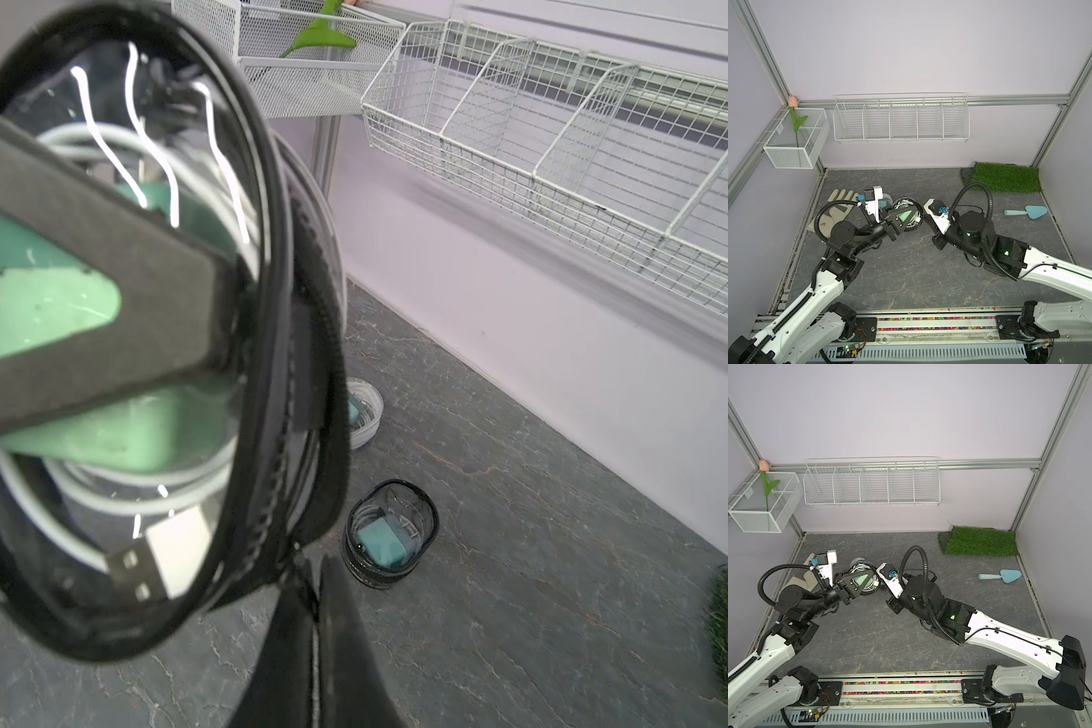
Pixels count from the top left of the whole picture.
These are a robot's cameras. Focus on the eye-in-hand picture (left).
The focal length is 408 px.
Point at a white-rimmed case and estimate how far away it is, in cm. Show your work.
Position in the image: (365, 409)
Edge pixels: (365, 381), (368, 442)
Size in the image = sqrt((368 - 365)^2 + (442 - 381)^2) = 61 px
Real size ≈ 7.6 cm
Depth = focal length * real size / size in the image = 408 * 7.6 / 61 = 50.8 cm
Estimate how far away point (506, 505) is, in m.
0.49
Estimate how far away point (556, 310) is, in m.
0.55
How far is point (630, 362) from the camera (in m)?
0.51
